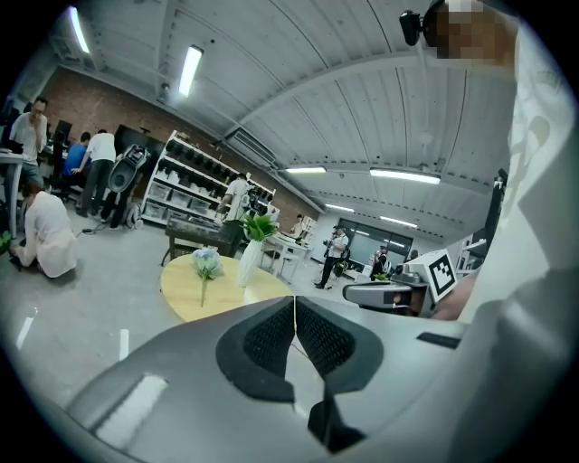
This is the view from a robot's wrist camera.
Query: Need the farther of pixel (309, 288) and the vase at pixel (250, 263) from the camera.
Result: pixel (309, 288)
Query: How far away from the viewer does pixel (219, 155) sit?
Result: ~2.88 metres
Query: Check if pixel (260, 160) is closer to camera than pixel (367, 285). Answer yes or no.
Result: no
